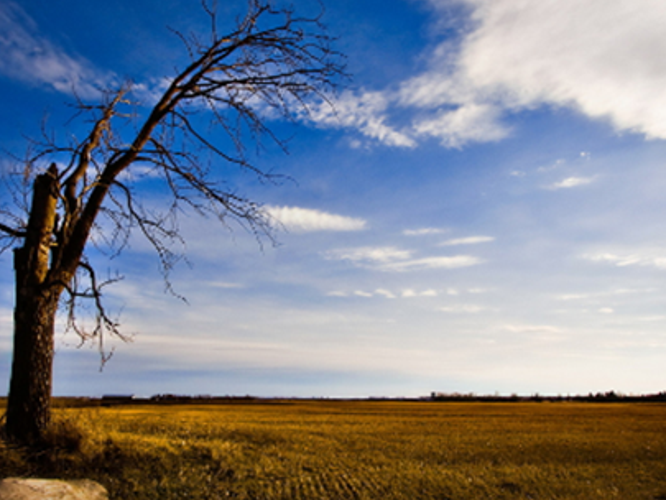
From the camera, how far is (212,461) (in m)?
9.80

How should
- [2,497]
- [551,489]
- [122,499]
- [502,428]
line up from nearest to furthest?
[2,497], [122,499], [551,489], [502,428]

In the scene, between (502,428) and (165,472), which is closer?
(165,472)

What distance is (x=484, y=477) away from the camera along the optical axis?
11.0 m

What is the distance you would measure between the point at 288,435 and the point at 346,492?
10.2 meters

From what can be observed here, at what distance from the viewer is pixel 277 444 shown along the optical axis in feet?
49.1

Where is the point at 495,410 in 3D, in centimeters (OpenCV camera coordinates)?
(1819, 1817, 5097)

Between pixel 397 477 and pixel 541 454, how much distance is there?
26.7 feet

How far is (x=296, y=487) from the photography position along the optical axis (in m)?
8.69

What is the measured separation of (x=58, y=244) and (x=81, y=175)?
5.38 ft

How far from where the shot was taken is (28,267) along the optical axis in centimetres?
897

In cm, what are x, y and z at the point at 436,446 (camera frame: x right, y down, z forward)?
(390, 751, 1706)

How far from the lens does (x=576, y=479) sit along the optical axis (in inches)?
453

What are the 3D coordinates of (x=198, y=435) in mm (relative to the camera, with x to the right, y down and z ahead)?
(-4548, 6251, 14786)

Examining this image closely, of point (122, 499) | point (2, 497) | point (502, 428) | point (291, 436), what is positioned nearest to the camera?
point (2, 497)

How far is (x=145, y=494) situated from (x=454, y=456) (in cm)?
1065

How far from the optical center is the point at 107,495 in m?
6.87

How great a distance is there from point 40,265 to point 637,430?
3052 cm

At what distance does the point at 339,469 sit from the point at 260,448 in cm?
370

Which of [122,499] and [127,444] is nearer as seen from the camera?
[122,499]

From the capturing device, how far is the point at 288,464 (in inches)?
440

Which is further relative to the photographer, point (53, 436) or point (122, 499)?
point (53, 436)
